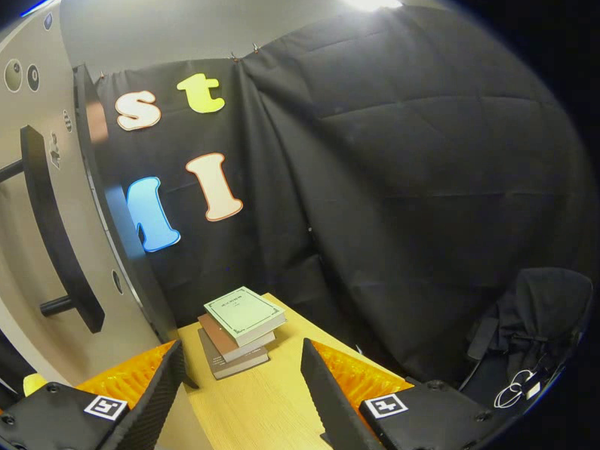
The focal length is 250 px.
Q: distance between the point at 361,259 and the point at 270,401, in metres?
approx. 0.664 meters
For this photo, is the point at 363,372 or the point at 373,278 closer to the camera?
the point at 363,372
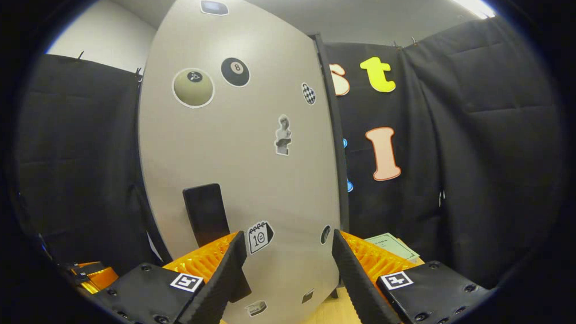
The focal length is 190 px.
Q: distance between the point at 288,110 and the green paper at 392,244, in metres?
approx. 0.754 meters
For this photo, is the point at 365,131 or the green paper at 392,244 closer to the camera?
the green paper at 392,244
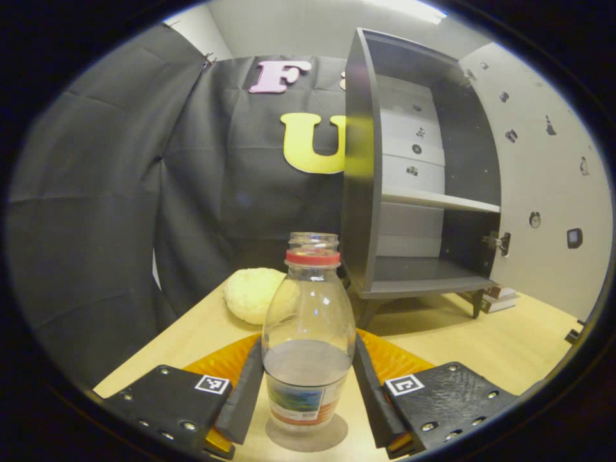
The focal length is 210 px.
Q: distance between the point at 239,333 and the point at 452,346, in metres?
approx. 0.481 meters
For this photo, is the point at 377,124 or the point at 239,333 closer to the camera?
the point at 377,124
